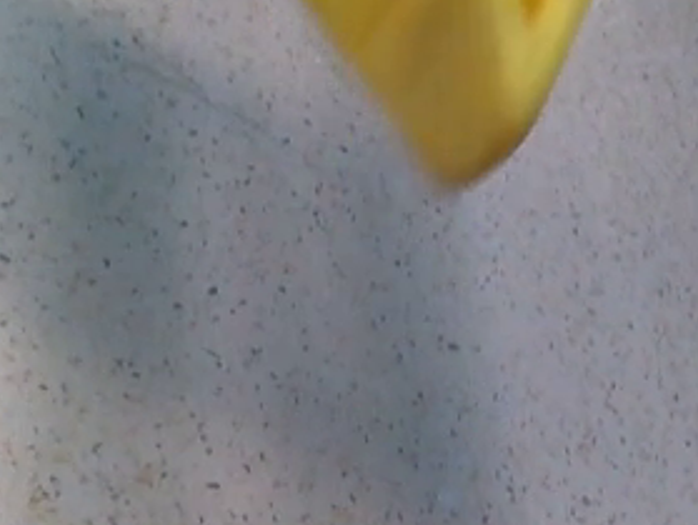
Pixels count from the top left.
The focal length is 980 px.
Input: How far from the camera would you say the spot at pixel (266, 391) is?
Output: 352 millimetres
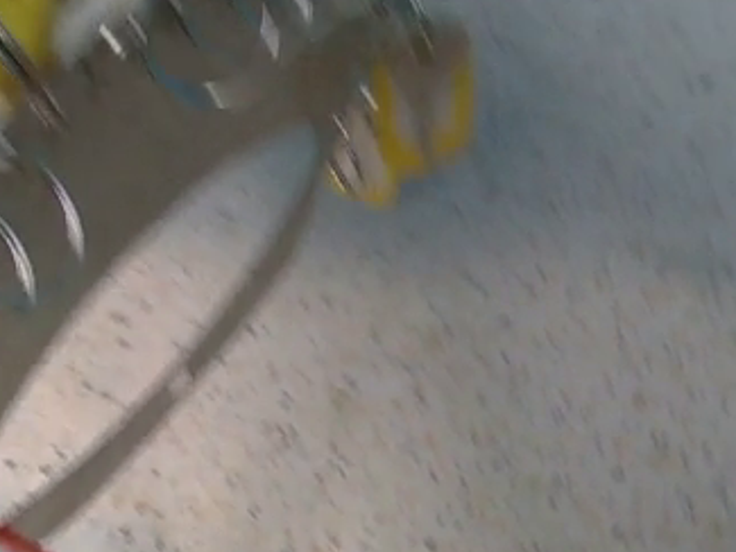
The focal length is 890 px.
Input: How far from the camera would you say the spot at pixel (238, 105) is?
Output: 143 millimetres
